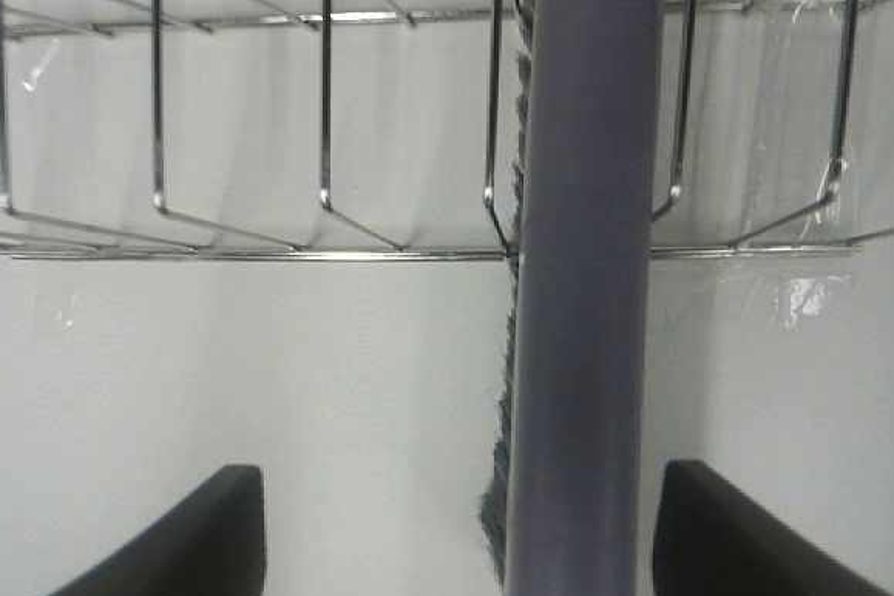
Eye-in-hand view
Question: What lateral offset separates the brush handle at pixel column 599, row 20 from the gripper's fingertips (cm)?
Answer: 3.4 cm right.

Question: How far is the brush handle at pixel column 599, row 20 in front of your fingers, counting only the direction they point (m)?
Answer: 0.089 m.

